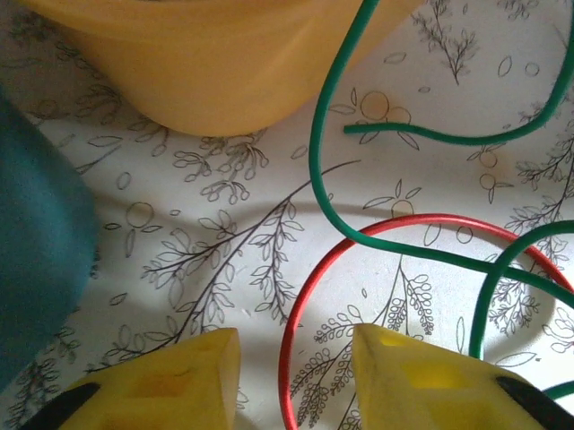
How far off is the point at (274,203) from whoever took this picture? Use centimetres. 12.0
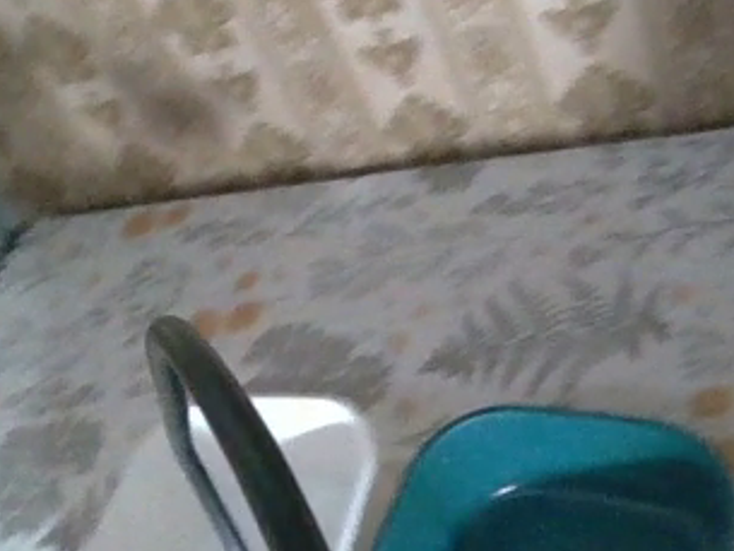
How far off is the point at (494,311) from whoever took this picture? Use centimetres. 61.3
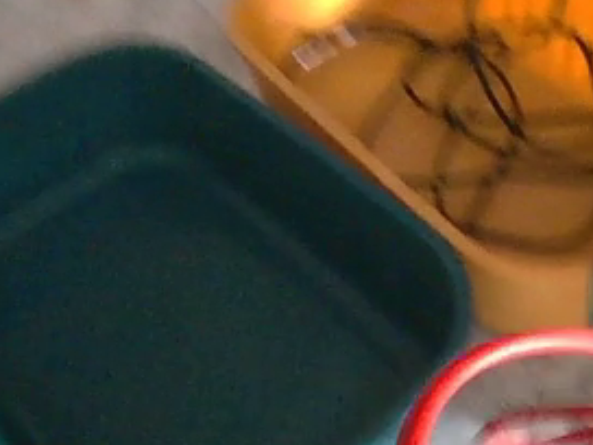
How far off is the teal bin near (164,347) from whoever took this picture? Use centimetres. 36.6
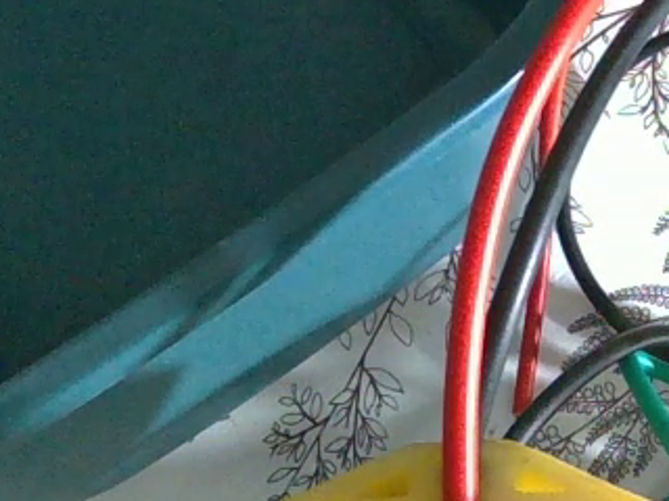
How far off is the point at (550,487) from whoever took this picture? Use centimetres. 7.9
